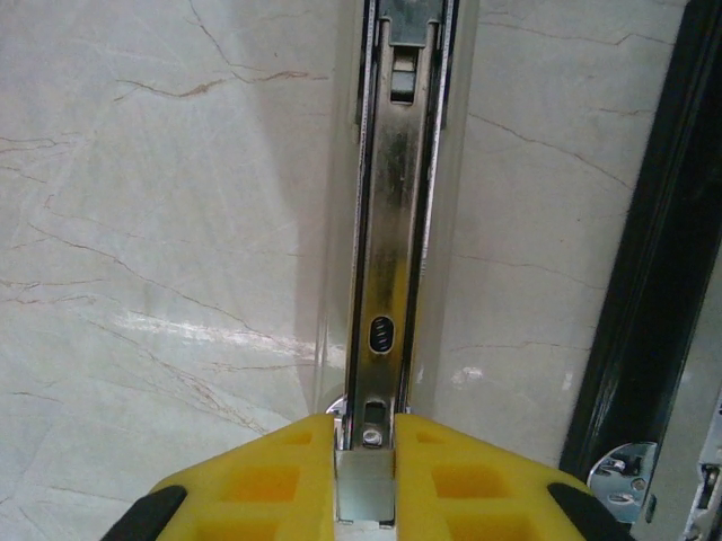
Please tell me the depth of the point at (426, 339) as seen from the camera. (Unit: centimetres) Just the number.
13.1
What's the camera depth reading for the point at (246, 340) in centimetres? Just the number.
13.7
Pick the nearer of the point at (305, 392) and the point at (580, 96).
point at (580, 96)
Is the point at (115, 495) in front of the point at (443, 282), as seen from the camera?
no
